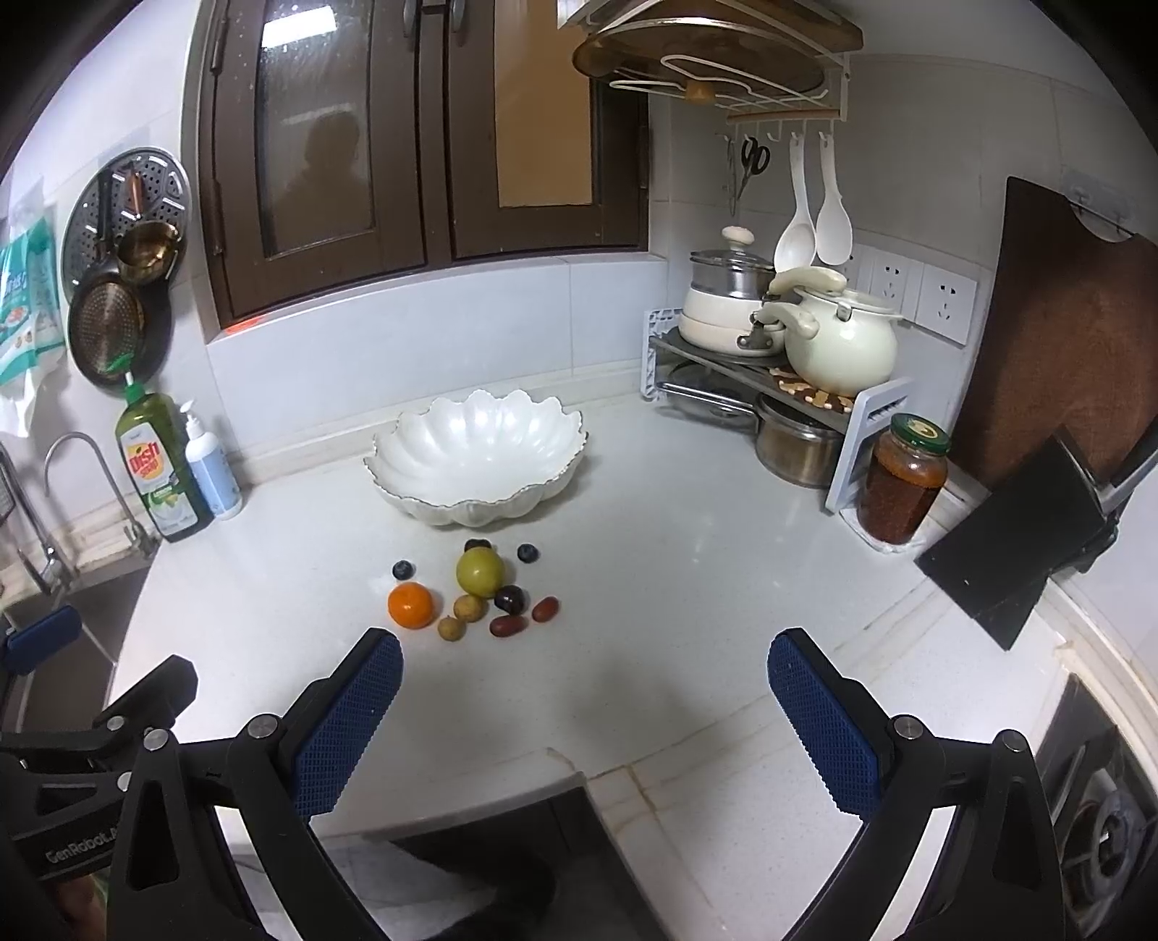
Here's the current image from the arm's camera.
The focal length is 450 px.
Any idea how wide the green-yellow fruit at (480, 570) is in cm? Digits only. 4.8
Can you tell how far the orange fruit at (412, 606) is from the camera in cm? Digits only. 37.7
Find the depth of the green-yellow fruit at (480, 570). [cm] Digits only. 39.9
